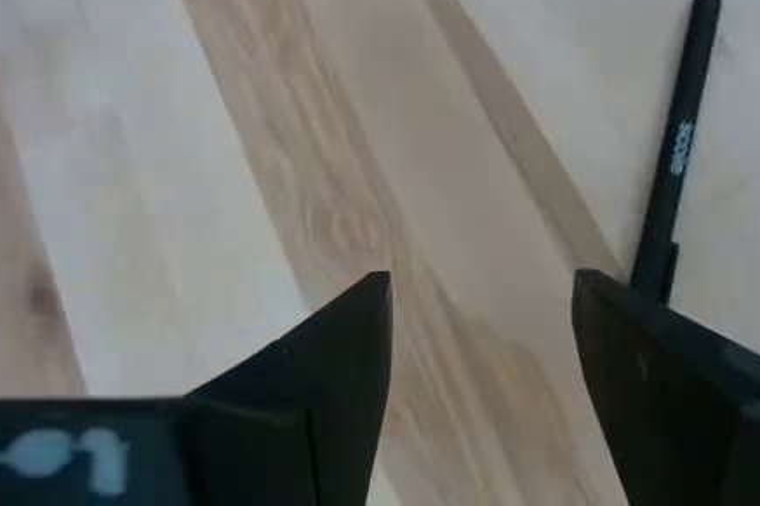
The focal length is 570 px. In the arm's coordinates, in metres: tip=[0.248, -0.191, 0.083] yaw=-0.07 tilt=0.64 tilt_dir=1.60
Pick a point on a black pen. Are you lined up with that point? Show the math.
Black pen: pixel (654, 261)
Going straight down, the gripper lands at: (487, 326)
Gap right in the picture ≈ 0.058 m
Gap up in the picture ≈ 0.021 m
Picture right, in the arm's axes = (cos(yaw), sin(yaw)) = (cos(-0.07), sin(-0.07)) = (0.998, -0.070)
Picture up, in the arm's axes = (-sin(yaw), cos(yaw)) = (0.070, 0.998)
Move = gap right × picture right + gap up × picture up = 0.058 × (0.998, -0.070) + 0.021 × (0.070, 0.998) = (0.059, 0.017) m
New position = tip + move = (0.248, -0.191) + (0.059, 0.017) = (0.307, -0.174) m
Distance to move = √(0.059² + 0.017²) = 0.061 m
Lined up (within 0.02 m)? 0.061 ≥ 0.02, so no
